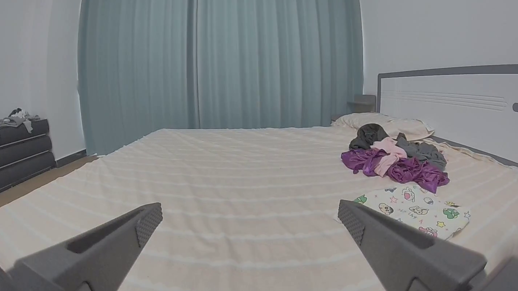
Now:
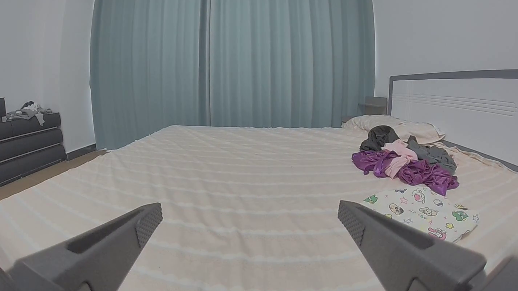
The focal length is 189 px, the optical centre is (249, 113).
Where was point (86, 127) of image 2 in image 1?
[75, 133]
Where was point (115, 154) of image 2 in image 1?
[103, 160]
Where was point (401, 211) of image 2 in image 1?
[391, 211]
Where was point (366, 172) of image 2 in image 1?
[355, 171]
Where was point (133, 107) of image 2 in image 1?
[121, 111]
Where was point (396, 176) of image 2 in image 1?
[386, 175]
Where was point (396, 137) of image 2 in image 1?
[385, 135]
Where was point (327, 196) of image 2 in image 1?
[317, 198]
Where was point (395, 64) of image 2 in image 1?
[384, 62]
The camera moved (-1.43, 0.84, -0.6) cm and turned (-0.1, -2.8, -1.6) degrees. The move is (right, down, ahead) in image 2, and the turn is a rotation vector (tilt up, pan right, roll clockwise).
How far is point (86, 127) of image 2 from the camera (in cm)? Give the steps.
Match in image 1: (75, 133)
Lens distortion: too large to triangulate
Depth ≈ 185.0 cm
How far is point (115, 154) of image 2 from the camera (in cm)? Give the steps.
Match in image 1: (103, 160)
Lens distortion: too large to triangulate
Depth ≈ 83.4 cm
